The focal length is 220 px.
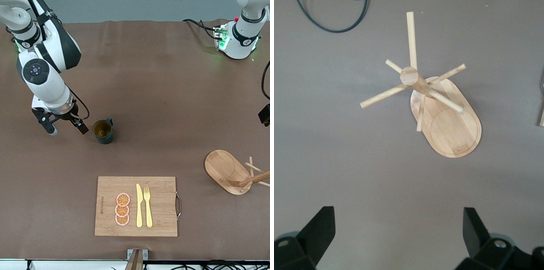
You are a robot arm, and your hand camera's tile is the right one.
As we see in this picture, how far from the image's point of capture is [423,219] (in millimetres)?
606

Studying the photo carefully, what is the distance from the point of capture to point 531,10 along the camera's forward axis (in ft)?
1.648

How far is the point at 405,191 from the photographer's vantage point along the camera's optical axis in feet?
1.986

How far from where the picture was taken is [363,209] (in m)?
0.635

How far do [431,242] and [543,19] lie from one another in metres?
0.633

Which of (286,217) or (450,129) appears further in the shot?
(286,217)

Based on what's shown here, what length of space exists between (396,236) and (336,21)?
0.617m

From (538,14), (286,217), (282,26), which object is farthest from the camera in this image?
(286,217)

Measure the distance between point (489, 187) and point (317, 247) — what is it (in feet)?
1.700

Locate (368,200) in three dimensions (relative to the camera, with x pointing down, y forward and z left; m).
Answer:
(0.188, 0.628, 0.116)

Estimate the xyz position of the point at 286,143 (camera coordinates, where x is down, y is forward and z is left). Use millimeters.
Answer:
(26, 653, 367)

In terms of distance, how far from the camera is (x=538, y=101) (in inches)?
20.52

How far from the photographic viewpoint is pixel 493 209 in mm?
569

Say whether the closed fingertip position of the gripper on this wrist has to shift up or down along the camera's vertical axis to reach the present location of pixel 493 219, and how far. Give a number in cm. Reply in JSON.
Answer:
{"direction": "down", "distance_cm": 16.2}

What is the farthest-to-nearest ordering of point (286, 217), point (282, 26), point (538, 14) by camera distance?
point (286, 217)
point (282, 26)
point (538, 14)

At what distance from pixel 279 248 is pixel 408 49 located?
54.0 centimetres

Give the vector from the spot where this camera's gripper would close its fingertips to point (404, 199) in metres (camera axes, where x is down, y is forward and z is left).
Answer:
(0.115, 0.445, 0.006)

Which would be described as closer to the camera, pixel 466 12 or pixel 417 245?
pixel 466 12

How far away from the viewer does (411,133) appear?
0.585 metres

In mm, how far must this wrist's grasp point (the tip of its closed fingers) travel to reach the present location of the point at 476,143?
426

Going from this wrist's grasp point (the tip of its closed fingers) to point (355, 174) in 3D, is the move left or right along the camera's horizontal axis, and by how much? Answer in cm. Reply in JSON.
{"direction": "left", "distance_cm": 14.4}

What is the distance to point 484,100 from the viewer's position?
54.3 cm

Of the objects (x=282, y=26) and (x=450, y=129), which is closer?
(x=450, y=129)

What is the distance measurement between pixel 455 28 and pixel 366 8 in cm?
23.6

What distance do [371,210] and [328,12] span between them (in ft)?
1.835

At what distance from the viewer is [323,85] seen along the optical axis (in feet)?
2.010

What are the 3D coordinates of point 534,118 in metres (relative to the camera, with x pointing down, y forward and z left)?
(-0.041, 0.527, -0.308)
